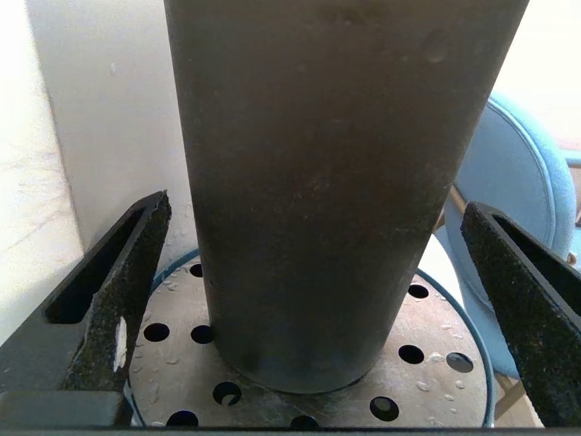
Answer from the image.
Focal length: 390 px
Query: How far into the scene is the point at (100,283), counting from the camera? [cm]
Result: About 8.2 centimetres.
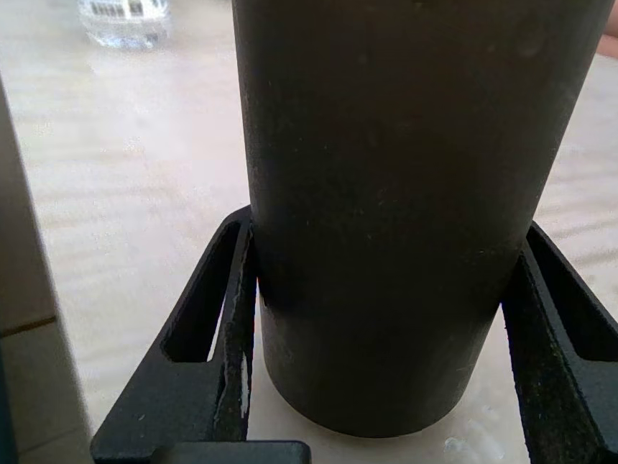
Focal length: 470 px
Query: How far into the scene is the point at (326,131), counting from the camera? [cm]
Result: About 6.1 centimetres.
